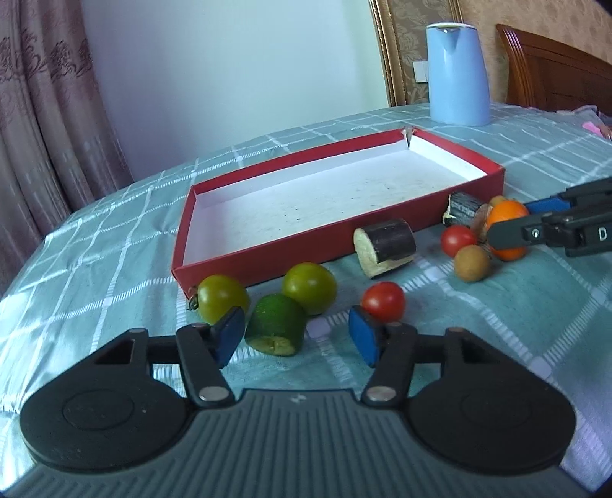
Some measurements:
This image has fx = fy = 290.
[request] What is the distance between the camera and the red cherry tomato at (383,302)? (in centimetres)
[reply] 14.9cm
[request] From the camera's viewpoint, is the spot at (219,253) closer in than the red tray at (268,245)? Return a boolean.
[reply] False
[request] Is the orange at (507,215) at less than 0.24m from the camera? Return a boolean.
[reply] True
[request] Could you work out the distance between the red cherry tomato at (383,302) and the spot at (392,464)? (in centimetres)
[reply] 11.5cm
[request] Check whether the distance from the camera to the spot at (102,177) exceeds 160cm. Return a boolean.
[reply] False
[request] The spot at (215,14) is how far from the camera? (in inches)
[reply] 33.3in
